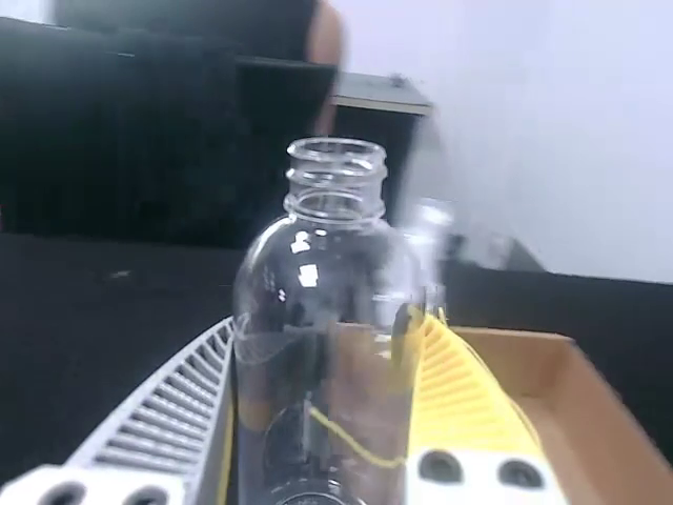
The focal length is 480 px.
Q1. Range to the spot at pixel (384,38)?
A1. 1.709 meters or so.

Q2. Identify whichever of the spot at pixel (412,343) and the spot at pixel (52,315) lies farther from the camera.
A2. That's the spot at pixel (52,315).

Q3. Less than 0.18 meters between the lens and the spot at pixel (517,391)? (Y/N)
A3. N

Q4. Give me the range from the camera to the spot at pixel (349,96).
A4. Approximately 1.523 meters.

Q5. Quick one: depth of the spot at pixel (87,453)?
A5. Close to 0.078 meters.

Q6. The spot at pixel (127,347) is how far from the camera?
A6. Roughly 0.346 meters.

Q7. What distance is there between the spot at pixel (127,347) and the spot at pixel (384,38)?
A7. About 1.625 meters apart.

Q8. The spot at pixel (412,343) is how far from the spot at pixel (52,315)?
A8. Roughly 0.357 meters in a straight line.

